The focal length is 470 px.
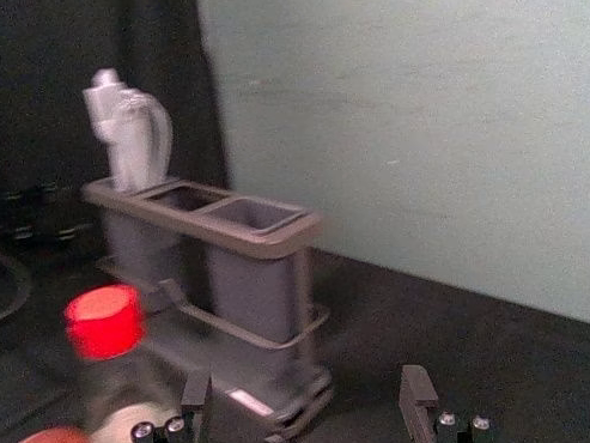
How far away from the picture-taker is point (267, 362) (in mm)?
365

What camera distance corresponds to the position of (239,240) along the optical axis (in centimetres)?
31.3

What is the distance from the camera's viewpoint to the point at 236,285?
1.144ft

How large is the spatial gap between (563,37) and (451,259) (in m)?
0.401

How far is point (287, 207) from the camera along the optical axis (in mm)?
346

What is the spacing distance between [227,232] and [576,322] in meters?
0.365

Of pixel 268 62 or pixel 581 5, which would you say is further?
pixel 268 62

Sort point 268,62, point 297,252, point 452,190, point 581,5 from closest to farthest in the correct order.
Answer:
point 297,252 < point 581,5 < point 452,190 < point 268,62

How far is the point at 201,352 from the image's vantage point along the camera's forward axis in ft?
1.428

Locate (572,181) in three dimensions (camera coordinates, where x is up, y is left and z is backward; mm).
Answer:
(60, -409, -707)

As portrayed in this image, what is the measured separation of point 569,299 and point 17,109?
1021 mm

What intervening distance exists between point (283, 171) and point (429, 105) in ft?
1.194

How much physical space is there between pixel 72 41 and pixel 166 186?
64.2 cm

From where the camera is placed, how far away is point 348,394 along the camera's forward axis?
0.406 meters

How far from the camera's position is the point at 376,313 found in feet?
1.660

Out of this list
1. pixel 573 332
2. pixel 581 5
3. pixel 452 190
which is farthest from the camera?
pixel 452 190

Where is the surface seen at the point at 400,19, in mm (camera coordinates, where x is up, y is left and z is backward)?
(332, -173, -770)

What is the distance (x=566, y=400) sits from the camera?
386 mm

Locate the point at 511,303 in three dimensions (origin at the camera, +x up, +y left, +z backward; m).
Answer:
(-0.086, -0.226, -0.502)

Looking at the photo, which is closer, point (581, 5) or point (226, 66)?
point (581, 5)

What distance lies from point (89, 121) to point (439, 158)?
689 millimetres

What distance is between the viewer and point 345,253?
1.021 metres

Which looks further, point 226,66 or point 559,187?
point 226,66
